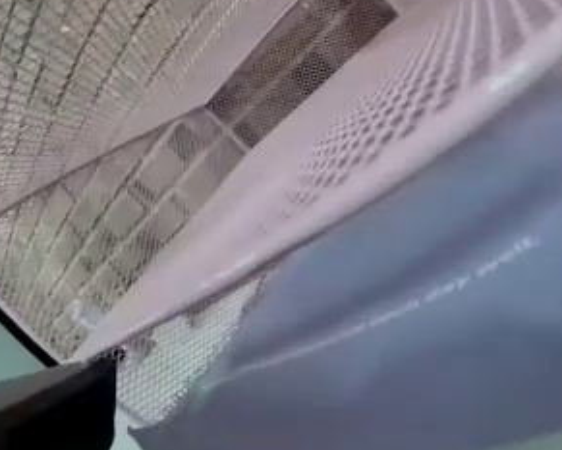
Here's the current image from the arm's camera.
**Question:** Compute the depth of the spot at pixel (x=246, y=45) in camera coordinates. Reply in plain English.
**Answer:** Estimated at 305 mm.

**Question:** closest to cam between the spot at pixel (x=323, y=35) and the spot at pixel (x=232, y=114)? Reply in plain English.
**Answer:** The spot at pixel (x=323, y=35), I think.

**Question:** Tell me the distance between the spot at pixel (x=178, y=217) and the spot at pixel (x=246, y=45). Reply in plain English.
**Answer:** Best guess: 264 mm.

